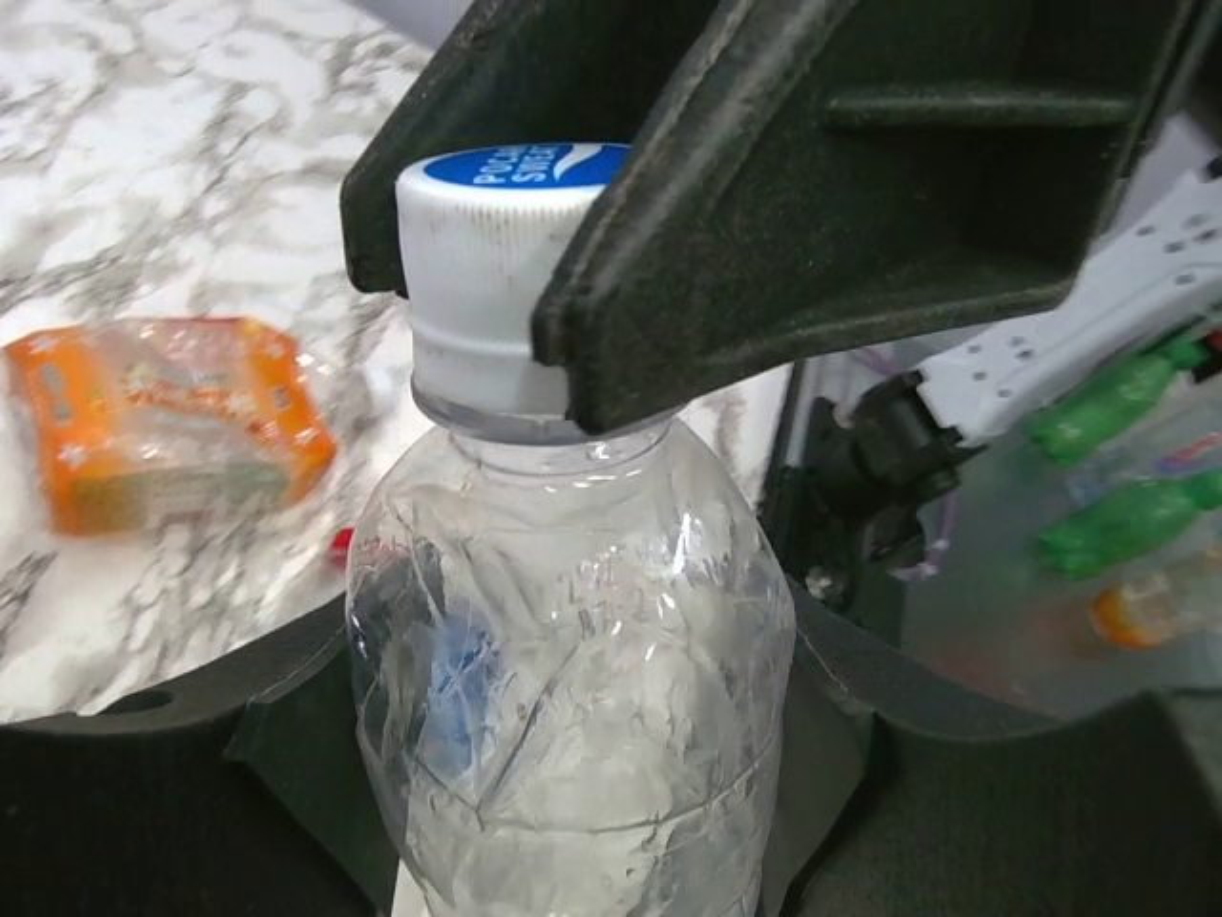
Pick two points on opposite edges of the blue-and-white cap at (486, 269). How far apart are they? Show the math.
Real size ≈ 2.7 cm
Endpoints: (455, 401), (516, 146)
Size in pixels = sqrt((516 - 455)^2 + (401 - 146)^2) = 262 px
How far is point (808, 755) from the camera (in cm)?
8.3
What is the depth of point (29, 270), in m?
0.45
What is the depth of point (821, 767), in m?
0.08
